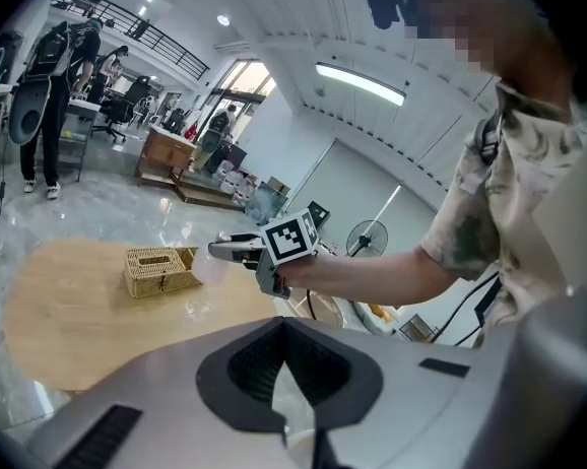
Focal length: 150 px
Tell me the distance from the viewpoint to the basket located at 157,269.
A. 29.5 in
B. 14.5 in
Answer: B. 14.5 in
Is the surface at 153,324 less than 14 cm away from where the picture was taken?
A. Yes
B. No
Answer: B. No
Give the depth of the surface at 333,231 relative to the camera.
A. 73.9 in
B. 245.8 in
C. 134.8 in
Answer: C. 134.8 in
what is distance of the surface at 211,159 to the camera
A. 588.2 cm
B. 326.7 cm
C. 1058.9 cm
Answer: B. 326.7 cm
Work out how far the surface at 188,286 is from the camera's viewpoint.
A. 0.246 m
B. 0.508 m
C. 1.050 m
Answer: B. 0.508 m
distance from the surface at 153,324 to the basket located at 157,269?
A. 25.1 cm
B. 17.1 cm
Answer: B. 17.1 cm
